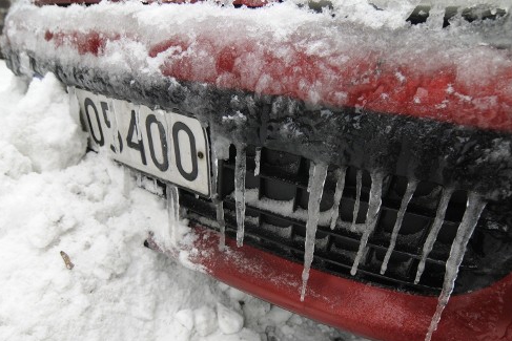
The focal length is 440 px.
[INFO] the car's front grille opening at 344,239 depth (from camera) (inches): 28.0
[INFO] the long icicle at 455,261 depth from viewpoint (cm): 60.9
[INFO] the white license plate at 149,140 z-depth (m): 0.783
